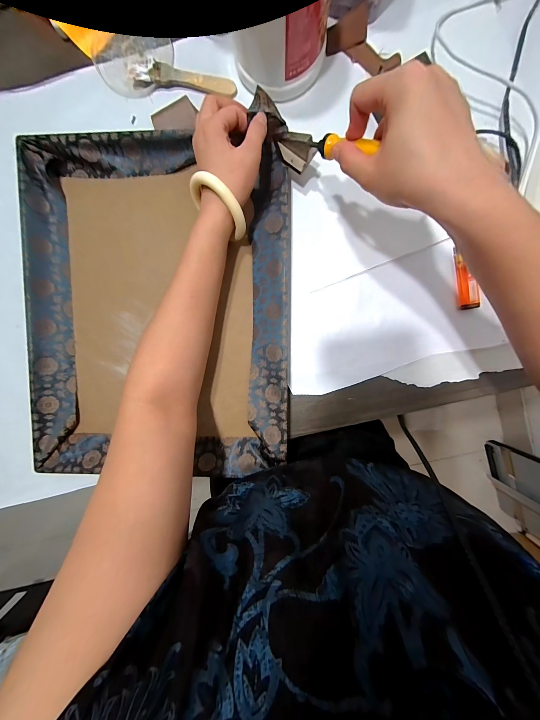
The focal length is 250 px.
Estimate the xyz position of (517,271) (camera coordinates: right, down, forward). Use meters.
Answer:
(0.185, -0.066, 0.187)

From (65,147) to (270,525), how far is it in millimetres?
501

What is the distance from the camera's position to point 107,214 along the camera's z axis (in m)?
0.343

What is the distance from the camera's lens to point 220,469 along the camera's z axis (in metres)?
0.338

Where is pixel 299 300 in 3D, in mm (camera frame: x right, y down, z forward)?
(41, -83, 346)

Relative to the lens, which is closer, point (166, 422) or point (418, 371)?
point (166, 422)

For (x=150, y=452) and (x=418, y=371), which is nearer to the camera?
(x=150, y=452)

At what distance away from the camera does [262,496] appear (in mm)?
238

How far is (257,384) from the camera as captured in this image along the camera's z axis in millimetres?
336

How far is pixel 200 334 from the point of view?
28.9 centimetres

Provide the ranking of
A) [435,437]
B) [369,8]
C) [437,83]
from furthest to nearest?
[435,437], [369,8], [437,83]

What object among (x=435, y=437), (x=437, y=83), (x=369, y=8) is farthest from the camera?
(x=435, y=437)

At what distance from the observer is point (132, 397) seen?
25.7 cm

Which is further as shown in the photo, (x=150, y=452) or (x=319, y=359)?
(x=319, y=359)

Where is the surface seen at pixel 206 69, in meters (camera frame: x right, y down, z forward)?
(-0.083, -0.383, 0.330)

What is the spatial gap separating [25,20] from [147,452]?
60.7 cm

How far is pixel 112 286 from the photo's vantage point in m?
0.348

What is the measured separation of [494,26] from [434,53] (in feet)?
0.248

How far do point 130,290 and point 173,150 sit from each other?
19.0 centimetres

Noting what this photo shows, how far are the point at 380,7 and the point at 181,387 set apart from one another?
527 millimetres

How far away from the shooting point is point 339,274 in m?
0.340

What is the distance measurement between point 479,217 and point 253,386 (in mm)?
271

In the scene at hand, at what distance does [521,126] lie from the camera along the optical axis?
30.8 cm
